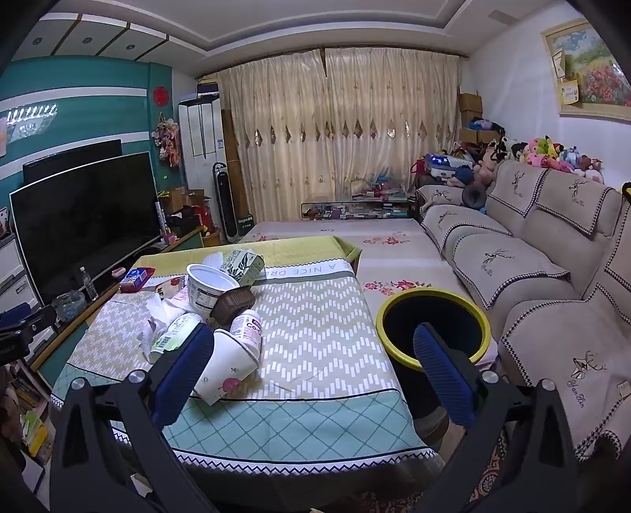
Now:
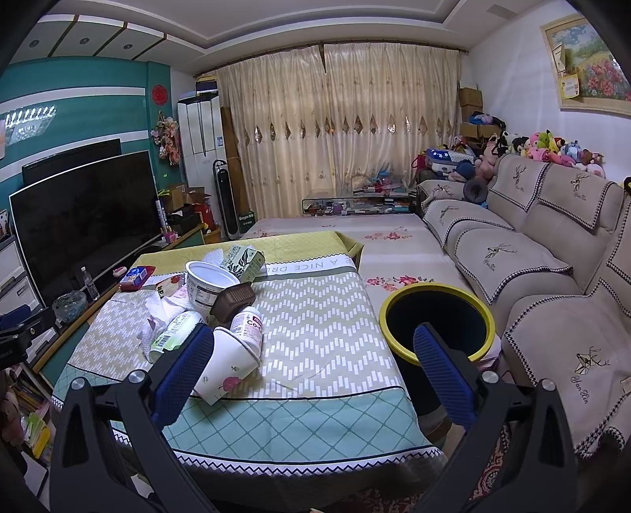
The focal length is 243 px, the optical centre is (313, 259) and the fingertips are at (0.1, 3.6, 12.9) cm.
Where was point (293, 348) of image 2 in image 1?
[291, 350]
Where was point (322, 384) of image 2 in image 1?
[319, 386]
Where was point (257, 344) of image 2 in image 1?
[256, 346]
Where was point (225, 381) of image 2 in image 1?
[225, 382]
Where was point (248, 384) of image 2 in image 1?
[247, 385]
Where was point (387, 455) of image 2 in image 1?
[382, 456]
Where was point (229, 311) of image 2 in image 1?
[229, 313]
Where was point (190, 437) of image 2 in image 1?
[189, 436]
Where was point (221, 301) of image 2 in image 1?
[221, 304]
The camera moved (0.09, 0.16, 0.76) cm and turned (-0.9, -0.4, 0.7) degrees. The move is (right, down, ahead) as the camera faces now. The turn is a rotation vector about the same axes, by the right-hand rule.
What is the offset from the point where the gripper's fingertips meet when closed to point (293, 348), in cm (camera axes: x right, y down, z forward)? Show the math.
Match in image 1: (291, 350)
Lens distortion: small
Without the rotation = (291, 350) rotated by (0.9, 0.4, -0.7) degrees = (294, 346)
Disparity in y = 346 - 348 = -2 px, too small to triangulate
Depth: about 32.2 cm
Right of the camera: about -2.8 cm
Down from the camera: about 12.4 cm
From the fingertips = (right, down, depth) - fingertips = (-2.8, 12.4, 32.2) - (0.1, 3.6, 12.9) = (-2.9, 8.8, 19.3) cm
Between the fingers? no
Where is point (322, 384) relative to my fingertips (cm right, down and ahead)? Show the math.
Match in image 1: (319, 386)
Lens distortion: too large to triangulate
Depth: about 26.4 cm
Right of the camera: about 1.1 cm
Down from the camera: about 15.0 cm
From the fingertips = (right, down, depth) - fingertips = (1.1, 15.0, 26.4) - (0.1, 3.6, 12.9) = (1.0, 11.4, 13.5) cm
Between the fingers? no
